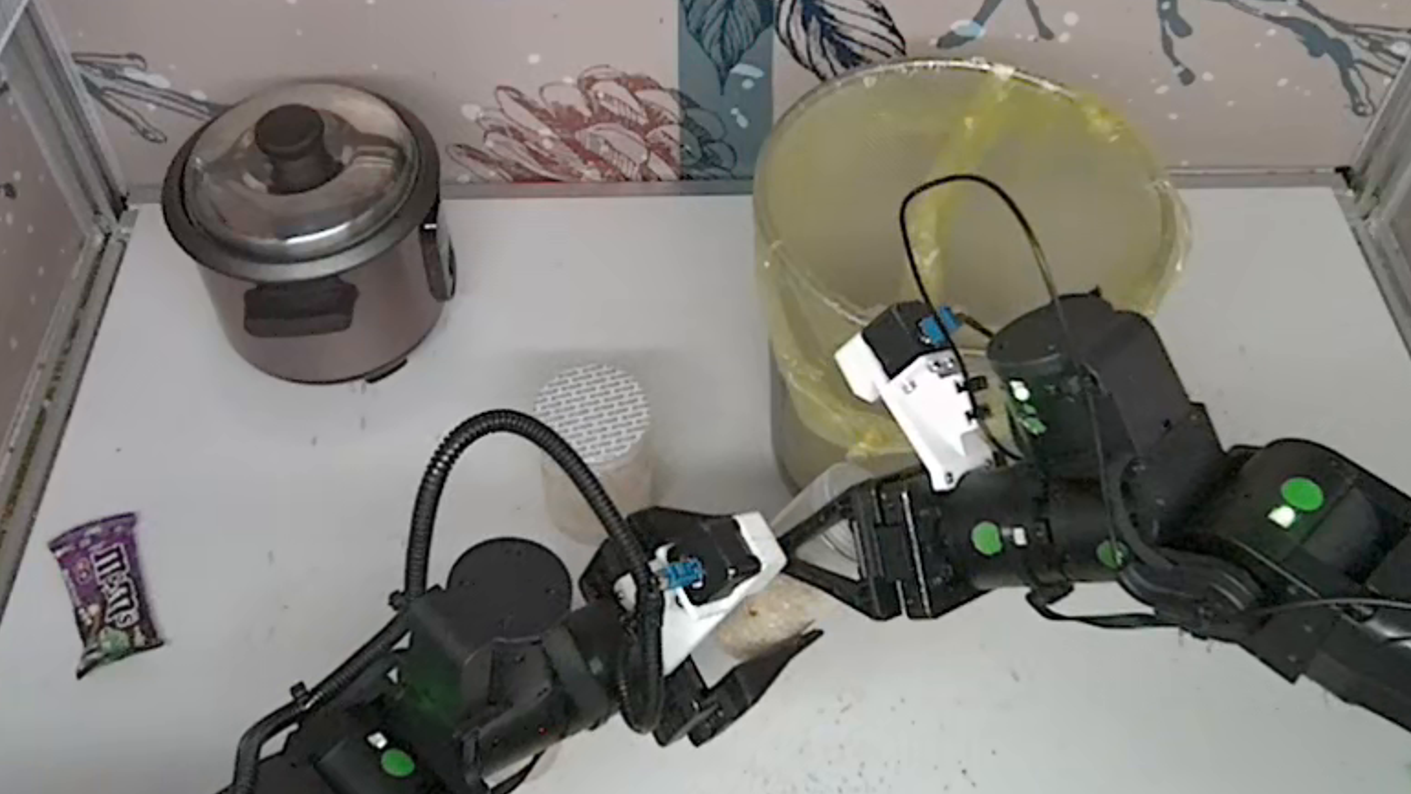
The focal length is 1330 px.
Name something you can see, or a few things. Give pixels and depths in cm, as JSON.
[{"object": "clear plastic jar lid", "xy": [1104, 750], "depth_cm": 89.9}, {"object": "purple M&M's candy packet", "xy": [101, 562], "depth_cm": 97.7}, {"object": "silver rice cooker", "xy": [308, 211], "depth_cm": 98.2}]
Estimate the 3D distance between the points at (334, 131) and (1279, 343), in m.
0.79
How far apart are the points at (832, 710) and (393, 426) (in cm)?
41.6
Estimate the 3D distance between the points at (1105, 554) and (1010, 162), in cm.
43.4
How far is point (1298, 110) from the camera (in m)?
1.22
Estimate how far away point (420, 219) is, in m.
1.01
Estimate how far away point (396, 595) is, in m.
0.59
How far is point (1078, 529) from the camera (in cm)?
58.7
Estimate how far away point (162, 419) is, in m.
1.09
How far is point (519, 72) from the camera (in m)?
1.19
